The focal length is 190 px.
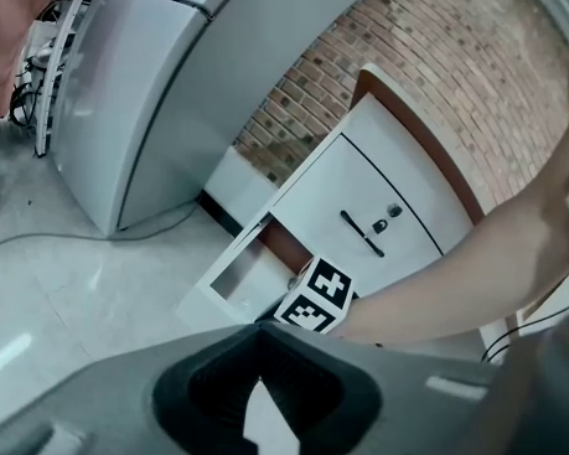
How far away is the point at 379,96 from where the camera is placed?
242 millimetres

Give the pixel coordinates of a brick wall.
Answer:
(332, 60)

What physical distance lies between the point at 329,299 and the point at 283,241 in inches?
12.02

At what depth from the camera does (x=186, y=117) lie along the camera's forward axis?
42.2cm

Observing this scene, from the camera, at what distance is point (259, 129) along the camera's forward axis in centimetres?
81.3

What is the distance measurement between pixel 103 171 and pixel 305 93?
31.48 inches

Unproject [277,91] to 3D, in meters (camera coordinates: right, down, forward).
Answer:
(-0.019, -0.608, 0.736)

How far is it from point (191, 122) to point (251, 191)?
0.453 m

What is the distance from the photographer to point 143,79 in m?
0.249

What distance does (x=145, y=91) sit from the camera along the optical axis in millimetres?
259

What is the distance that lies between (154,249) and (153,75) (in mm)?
560

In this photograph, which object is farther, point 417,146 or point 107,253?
point 107,253

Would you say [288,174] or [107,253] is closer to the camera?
[107,253]

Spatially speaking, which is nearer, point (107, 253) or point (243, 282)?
point (243, 282)

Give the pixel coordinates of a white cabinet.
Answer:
(383, 187)

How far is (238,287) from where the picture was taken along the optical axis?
38.6 cm

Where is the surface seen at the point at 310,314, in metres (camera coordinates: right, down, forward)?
(0.032, 0.100, 0.205)

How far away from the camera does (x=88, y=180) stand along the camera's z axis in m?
0.365

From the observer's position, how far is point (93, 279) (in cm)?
36.6
